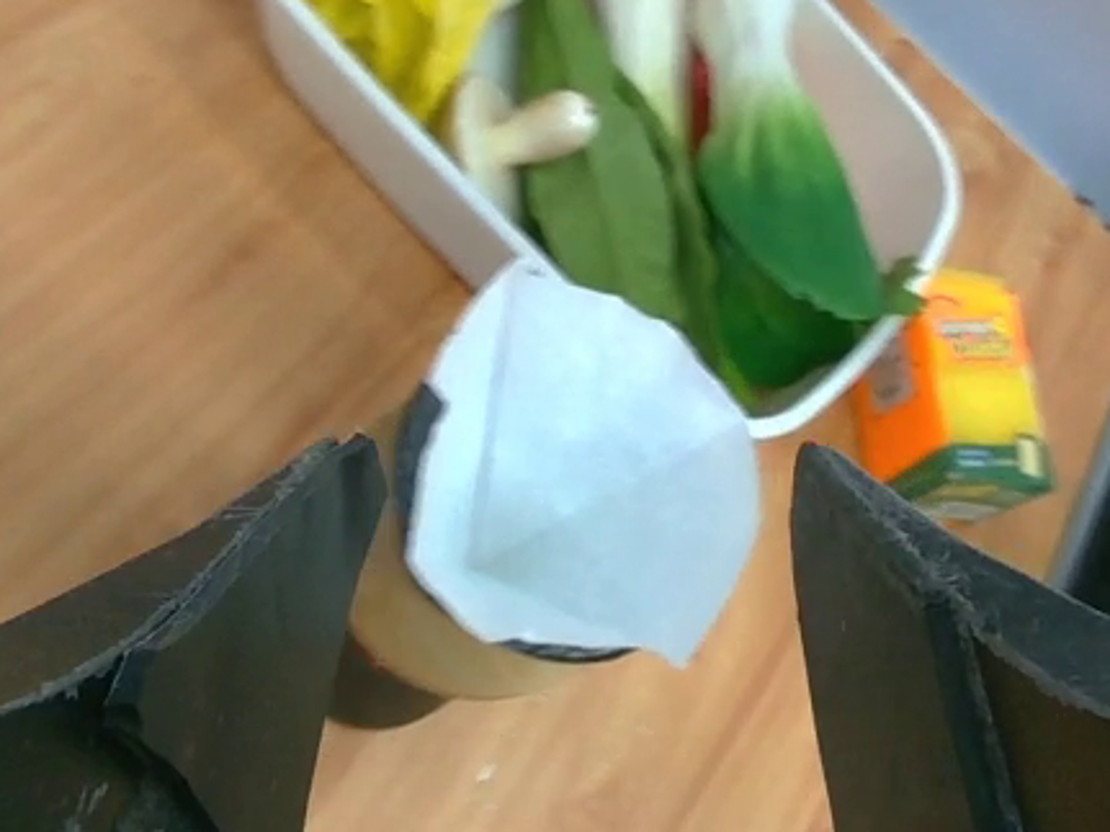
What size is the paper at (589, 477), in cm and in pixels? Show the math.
True size ≈ 9.3 cm
Edge pixels: (568, 644), (613, 297)
Size in pixels = √((613 − 568)² + (644 − 297)²) = 350 px
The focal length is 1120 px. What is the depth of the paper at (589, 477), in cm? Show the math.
Distance = focal length × true size / size in pixels = 1120 × 9.3 / 350 = 29.8 cm
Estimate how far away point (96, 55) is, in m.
0.52
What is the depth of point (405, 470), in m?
0.27
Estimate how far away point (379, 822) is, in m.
0.44
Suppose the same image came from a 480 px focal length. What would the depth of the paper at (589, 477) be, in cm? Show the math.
Distance = focal length × true size / size in pixels = 480 × 9.3 / 350 = 12.8 cm
